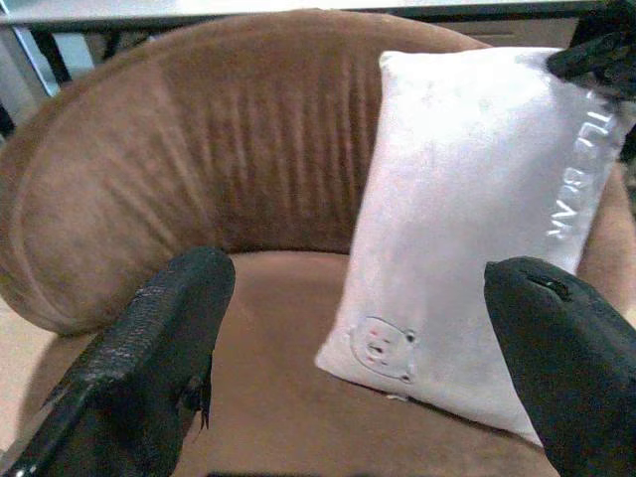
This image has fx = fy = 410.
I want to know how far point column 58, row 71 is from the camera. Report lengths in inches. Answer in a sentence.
Measured from the camera, point column 58, row 71 is 34.4 inches away.

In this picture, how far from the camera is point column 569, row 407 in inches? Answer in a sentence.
Point column 569, row 407 lies at roughly 2.8 inches from the camera.

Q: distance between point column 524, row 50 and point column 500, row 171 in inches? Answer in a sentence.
Going straight from point column 524, row 50 to point column 500, row 171 covers 5.2 inches.

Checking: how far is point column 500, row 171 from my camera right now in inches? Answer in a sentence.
Point column 500, row 171 has a depth from the camera of 15.6 inches.

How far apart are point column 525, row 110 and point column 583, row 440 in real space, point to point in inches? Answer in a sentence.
A straight line from point column 525, row 110 to point column 583, row 440 would be 15.1 inches long.

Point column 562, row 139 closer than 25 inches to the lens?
yes

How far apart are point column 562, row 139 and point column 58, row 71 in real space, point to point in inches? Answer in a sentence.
The distance from point column 562, row 139 to point column 58, row 71 is 38.7 inches.

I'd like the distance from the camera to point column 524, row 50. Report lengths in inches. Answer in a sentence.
In this image, the depth of point column 524, row 50 is roughly 16.2 inches.

